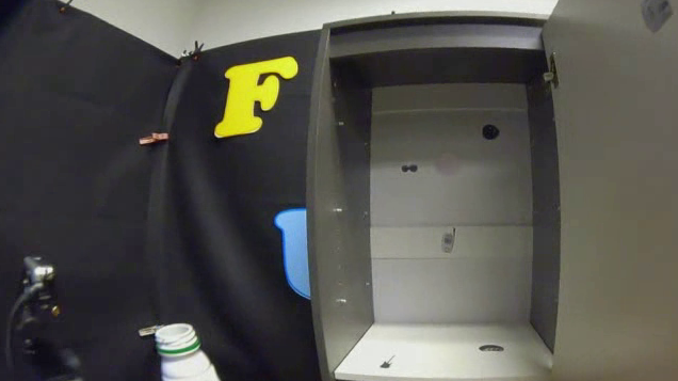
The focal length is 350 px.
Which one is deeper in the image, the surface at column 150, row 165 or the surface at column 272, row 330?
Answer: The surface at column 150, row 165
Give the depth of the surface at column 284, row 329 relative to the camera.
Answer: Approx. 86.7 centimeters
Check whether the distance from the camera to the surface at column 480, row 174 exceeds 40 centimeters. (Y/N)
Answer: Y
